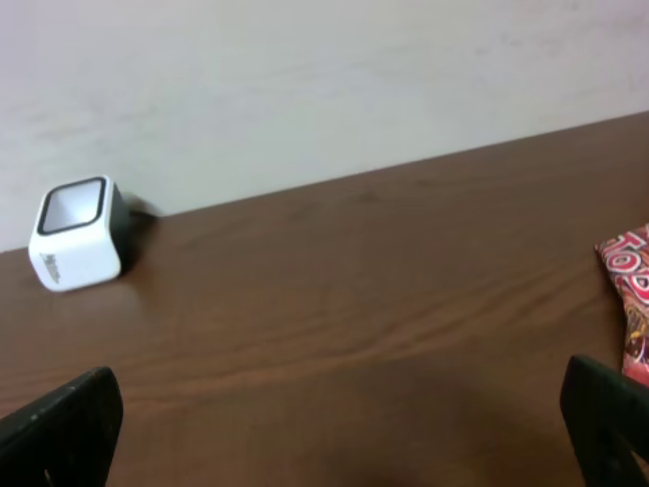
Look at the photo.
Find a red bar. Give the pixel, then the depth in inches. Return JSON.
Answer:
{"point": [648, 305], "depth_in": 11}
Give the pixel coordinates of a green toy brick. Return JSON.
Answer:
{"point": null}
